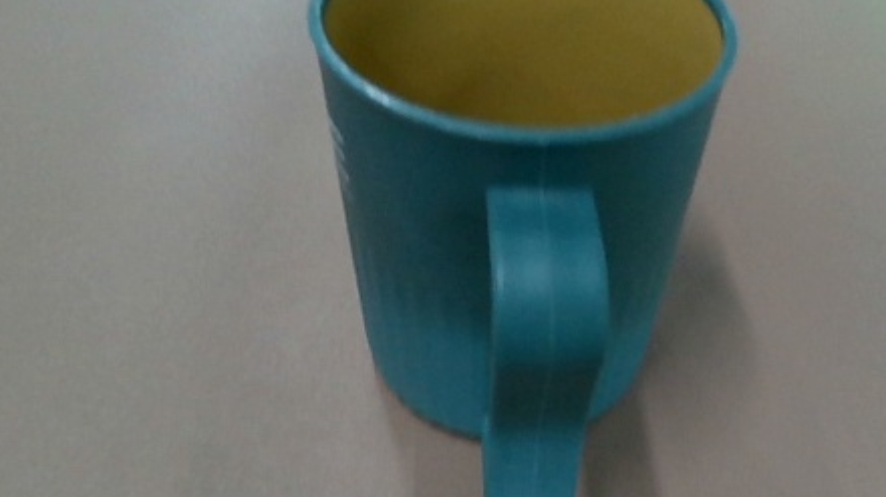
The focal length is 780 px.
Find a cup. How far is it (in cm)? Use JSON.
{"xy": [526, 71], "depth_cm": 19.6}
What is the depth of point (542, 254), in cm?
12.0
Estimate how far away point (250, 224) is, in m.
0.234
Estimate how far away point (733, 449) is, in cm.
19.0
